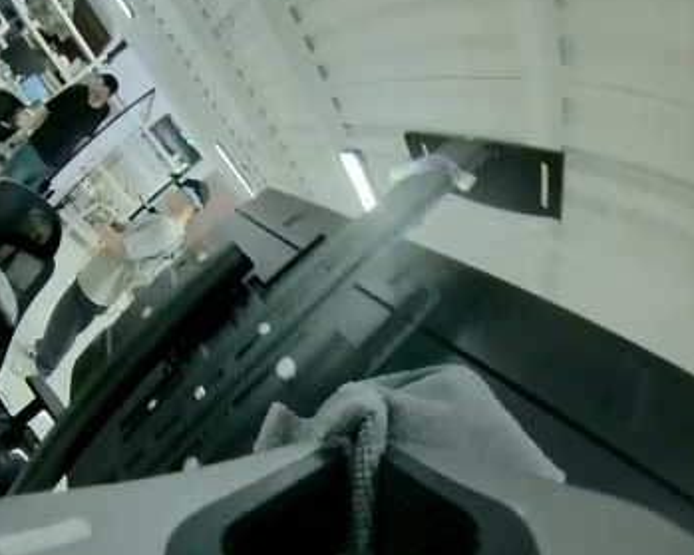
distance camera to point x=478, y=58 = 4.0 ft
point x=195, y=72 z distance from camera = 12.5 ft
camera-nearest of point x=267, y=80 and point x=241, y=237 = Point x=241, y=237
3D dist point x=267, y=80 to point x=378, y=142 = 4.8 ft
